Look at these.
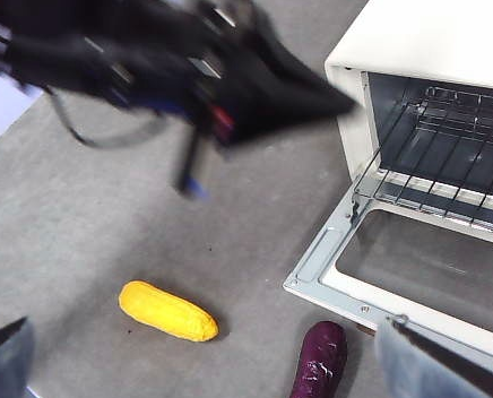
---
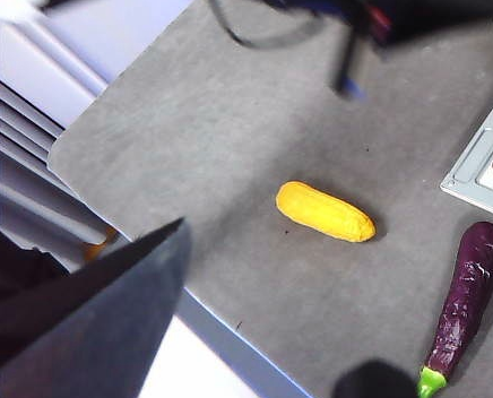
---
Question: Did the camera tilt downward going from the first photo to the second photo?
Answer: yes

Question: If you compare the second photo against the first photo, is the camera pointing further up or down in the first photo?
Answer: up

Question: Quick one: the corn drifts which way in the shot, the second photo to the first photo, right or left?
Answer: left

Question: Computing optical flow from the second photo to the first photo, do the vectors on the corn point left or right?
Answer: left

